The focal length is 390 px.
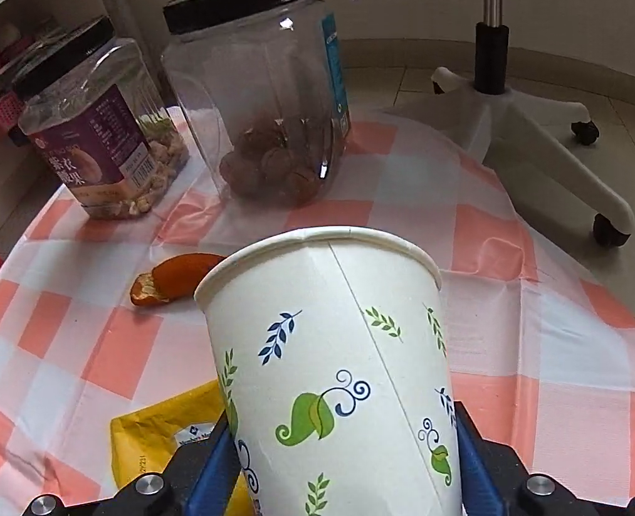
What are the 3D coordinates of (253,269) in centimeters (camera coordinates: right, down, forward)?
(-1.6, 0.3, 9.5)

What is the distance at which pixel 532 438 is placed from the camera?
0.141 m

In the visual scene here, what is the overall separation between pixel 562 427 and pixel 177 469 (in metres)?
0.164

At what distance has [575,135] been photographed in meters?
0.692

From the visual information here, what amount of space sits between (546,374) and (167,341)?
0.702 ft

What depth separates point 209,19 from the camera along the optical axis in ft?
0.593

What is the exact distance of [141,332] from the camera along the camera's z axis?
0.758 feet

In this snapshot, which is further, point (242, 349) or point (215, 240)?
point (215, 240)

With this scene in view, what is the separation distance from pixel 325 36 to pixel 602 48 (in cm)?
101.2

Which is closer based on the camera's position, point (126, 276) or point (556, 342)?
point (556, 342)

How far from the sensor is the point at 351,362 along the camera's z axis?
3.22 inches

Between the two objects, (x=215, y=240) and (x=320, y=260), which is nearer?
(x=320, y=260)

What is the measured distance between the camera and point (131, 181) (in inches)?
11.31

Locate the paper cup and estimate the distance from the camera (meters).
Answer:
(336, 400), 0.078 meters

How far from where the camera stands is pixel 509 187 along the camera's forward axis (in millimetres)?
610

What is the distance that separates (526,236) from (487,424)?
0.416ft

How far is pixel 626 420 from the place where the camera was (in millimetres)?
134

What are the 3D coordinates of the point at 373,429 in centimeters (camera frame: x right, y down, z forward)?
(1.2, 3.6, 7.5)
